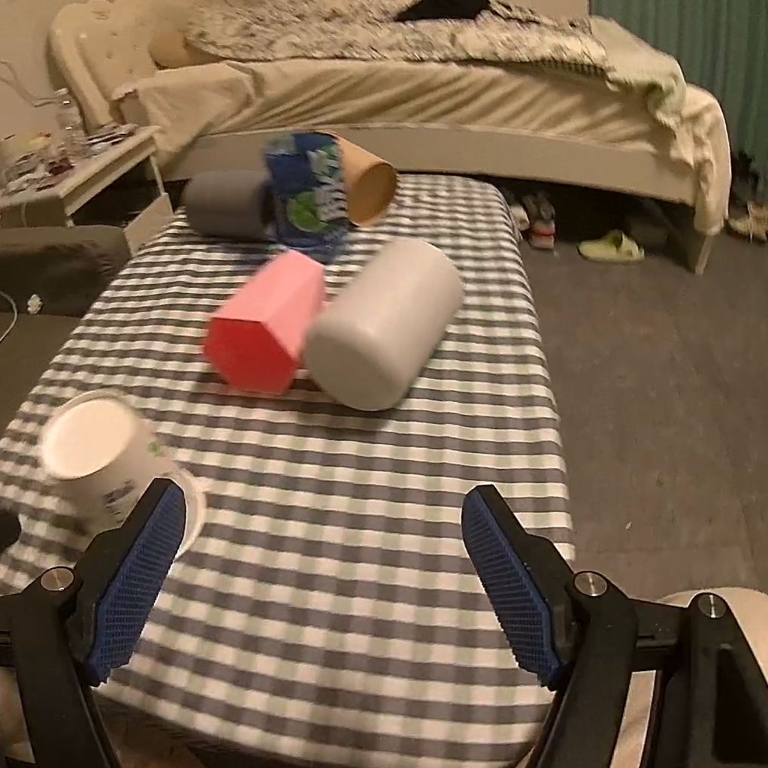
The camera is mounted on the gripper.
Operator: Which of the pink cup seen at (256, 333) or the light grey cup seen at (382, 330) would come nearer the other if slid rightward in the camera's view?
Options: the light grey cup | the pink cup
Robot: the pink cup
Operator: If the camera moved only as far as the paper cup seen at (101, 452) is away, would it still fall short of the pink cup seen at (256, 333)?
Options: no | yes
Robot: yes
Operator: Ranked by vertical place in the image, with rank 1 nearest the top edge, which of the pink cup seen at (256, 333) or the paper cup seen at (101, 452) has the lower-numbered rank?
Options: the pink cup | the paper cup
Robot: the pink cup
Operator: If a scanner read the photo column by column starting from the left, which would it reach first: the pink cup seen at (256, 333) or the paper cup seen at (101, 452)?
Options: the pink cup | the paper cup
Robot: the paper cup
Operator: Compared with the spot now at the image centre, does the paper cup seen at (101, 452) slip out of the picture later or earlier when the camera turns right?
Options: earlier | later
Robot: earlier
